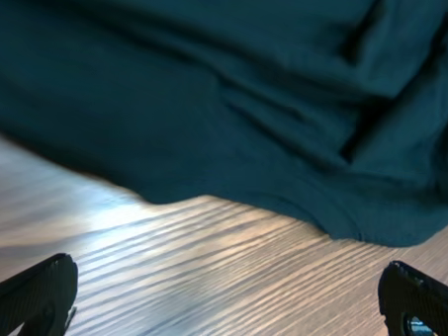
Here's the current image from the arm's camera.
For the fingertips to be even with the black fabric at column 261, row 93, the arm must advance 15.5cm.
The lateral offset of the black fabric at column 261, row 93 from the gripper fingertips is 2.3cm to the right.
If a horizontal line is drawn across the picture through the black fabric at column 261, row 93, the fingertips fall below it.
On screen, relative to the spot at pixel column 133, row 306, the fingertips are higher.
